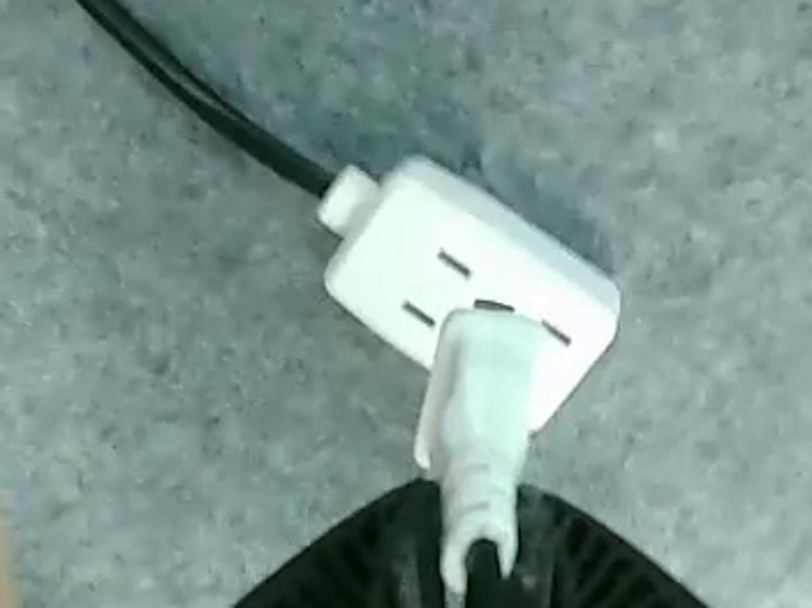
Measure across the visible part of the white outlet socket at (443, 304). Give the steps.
True size ~ 3.2 cm
Edges: (408, 358), (507, 209)
Size in the image = sqrt((507 - 408)**2 + (358 - 209)**2) = 179 px
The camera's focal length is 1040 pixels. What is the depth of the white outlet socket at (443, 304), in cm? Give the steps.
Depth = focal length * true size / size in the image = 1040 * 3.2 / 179 = 18.6 cm
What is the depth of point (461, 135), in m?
0.194
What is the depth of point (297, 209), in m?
0.199
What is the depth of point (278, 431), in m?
0.215
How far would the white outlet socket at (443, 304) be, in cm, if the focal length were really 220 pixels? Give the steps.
Depth = focal length * true size / size in the image = 220 * 3.2 / 179 = 3.9 cm
